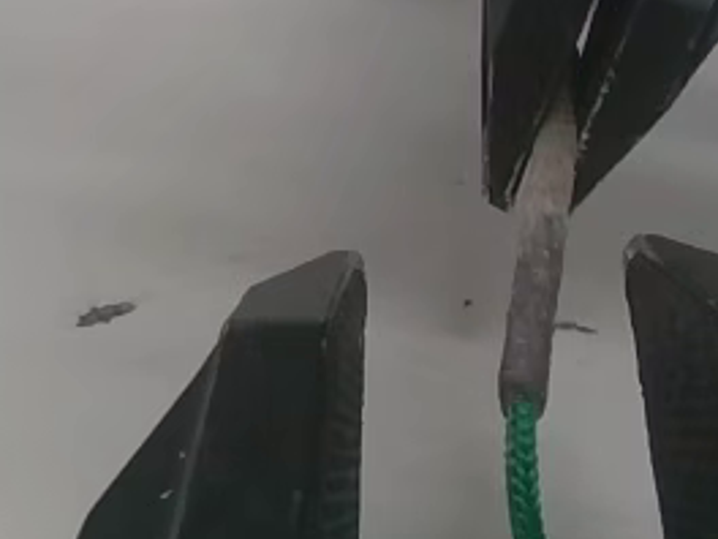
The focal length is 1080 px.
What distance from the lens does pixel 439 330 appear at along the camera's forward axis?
0.14m

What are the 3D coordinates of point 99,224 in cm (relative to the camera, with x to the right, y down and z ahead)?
(-3.5, -0.6, 14.6)

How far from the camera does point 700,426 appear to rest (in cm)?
7.8

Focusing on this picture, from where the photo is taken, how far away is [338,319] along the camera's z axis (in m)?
0.08

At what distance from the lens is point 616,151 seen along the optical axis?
0.354 ft

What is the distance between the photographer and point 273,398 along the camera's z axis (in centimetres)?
7.2

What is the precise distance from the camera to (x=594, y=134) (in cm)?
10.7

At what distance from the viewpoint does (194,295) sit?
140mm

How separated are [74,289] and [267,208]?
0.091 ft

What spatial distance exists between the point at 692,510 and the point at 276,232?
0.258 ft

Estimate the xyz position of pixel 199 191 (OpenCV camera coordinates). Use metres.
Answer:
(-0.022, -0.011, 0.150)

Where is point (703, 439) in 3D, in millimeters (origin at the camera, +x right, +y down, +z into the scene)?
(25, 12, 77)

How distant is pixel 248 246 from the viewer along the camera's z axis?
14.5cm

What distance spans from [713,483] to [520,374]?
0.03 metres

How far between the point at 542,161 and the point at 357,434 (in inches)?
1.39

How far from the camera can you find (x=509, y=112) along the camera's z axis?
106 millimetres
